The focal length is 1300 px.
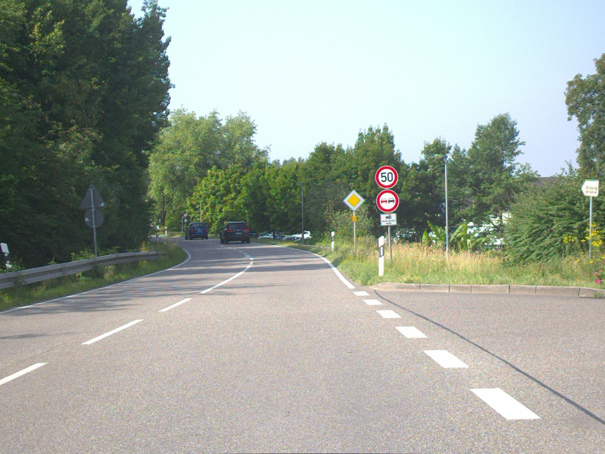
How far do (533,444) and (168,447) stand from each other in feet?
7.51

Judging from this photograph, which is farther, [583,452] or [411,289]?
[411,289]

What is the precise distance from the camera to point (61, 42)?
65.0 m

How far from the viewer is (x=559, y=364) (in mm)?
11960

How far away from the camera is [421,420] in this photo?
29.5ft

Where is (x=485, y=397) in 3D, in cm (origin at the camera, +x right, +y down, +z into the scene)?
(143, 132, 1008)

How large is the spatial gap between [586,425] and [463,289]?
48.0 feet

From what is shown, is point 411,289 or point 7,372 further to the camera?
point 411,289

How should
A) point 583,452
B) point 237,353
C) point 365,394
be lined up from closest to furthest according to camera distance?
point 583,452, point 365,394, point 237,353

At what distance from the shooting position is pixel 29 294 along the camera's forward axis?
26.7m

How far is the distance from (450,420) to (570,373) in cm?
266

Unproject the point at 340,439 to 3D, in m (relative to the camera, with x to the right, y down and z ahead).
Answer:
(0.25, 1.37, 8.42)

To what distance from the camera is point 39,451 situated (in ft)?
26.8

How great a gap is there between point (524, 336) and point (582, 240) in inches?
912

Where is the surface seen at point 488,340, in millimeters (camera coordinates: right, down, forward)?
(2080, 1262, 14478)

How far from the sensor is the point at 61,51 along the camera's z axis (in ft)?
211

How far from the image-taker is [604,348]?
43.6 feet

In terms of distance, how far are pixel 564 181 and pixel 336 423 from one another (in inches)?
1181

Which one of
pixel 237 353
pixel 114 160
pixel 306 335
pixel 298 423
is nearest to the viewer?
pixel 298 423

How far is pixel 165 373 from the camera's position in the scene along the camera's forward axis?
12351 millimetres

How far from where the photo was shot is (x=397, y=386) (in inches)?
429

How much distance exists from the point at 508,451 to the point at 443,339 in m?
6.84

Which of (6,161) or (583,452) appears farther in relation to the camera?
(6,161)
